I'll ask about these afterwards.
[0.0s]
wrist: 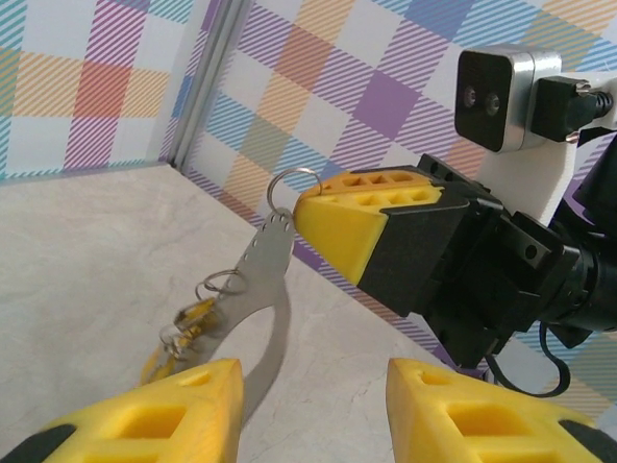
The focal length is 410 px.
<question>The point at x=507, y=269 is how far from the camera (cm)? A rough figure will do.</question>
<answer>18</answer>
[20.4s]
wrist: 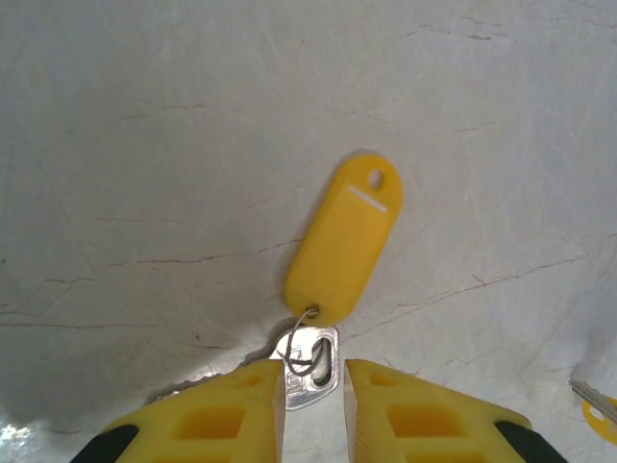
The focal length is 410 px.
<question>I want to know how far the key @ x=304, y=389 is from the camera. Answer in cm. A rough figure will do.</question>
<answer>12</answer>
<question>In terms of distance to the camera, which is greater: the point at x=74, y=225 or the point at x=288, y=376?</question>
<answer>point at x=288, y=376</answer>
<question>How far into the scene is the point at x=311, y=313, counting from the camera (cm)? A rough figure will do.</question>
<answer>11</answer>
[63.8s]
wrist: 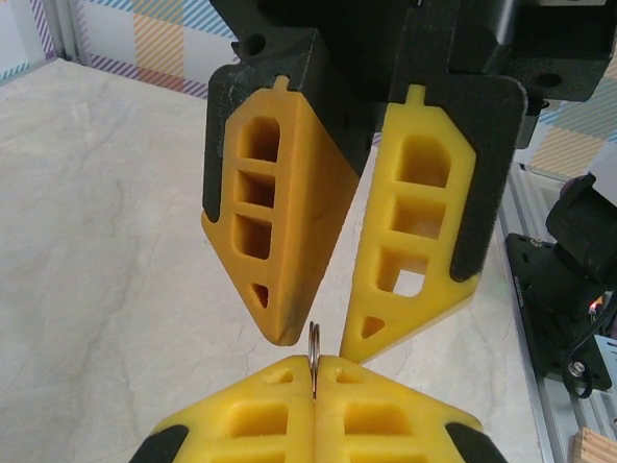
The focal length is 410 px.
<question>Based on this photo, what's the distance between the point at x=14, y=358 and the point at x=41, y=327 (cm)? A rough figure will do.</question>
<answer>3</answer>
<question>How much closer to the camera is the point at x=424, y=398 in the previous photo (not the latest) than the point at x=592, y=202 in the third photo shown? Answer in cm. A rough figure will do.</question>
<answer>29</answer>
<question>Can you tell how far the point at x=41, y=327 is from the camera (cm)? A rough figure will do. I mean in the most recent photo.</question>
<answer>32</answer>
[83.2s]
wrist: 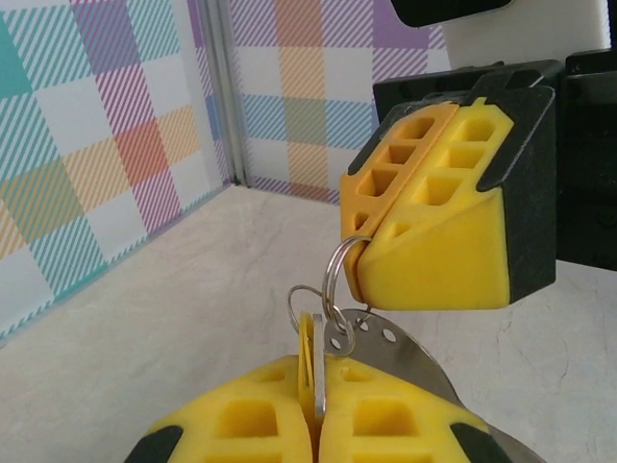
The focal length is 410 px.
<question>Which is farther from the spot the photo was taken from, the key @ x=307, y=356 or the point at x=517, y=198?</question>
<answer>point at x=517, y=198</answer>
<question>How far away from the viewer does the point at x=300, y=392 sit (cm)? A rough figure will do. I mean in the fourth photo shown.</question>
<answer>7</answer>
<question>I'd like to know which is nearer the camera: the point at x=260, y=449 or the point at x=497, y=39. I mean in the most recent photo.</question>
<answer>point at x=260, y=449</answer>
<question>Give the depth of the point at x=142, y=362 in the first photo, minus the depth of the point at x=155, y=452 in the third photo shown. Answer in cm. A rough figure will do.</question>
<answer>36</answer>
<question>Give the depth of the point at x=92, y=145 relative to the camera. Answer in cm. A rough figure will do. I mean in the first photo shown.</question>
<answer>68</answer>
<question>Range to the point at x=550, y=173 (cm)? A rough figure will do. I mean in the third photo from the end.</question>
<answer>15</answer>
